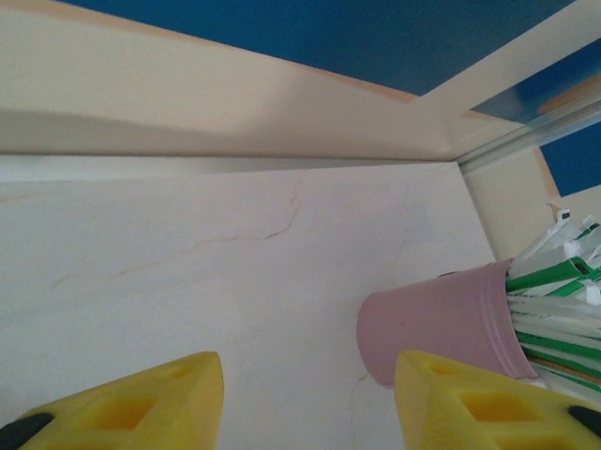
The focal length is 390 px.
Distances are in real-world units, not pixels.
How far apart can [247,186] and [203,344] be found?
0.151m

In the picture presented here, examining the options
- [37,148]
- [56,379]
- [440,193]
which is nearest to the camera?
[56,379]

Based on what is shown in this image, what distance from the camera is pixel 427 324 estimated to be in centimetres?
34.7

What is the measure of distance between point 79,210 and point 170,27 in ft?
0.460

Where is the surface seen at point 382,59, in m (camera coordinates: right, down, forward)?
(0.063, -0.128, 0.297)

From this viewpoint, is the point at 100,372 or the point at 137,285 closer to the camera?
the point at 100,372

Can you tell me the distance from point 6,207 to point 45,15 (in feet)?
0.410

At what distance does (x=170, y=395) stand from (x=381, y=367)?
0.352 m

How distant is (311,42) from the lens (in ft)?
0.816

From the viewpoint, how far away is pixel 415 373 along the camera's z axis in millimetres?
78

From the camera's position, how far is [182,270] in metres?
0.299

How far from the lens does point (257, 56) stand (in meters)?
0.245

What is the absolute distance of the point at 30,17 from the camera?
0.552 feet

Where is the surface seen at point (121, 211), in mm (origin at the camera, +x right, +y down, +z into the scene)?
(-130, -10, 281)

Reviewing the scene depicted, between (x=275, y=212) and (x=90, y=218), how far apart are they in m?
0.169

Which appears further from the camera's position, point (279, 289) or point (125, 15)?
point (279, 289)

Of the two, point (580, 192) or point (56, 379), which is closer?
point (56, 379)

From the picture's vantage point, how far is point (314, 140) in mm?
422

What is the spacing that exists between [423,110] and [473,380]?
411 mm

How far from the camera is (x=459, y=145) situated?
0.659m

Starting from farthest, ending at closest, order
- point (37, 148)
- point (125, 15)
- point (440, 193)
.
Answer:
point (440, 193)
point (37, 148)
point (125, 15)

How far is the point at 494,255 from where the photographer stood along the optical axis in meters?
0.756

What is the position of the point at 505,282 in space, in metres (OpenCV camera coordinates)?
(0.166, 0.047, 0.311)
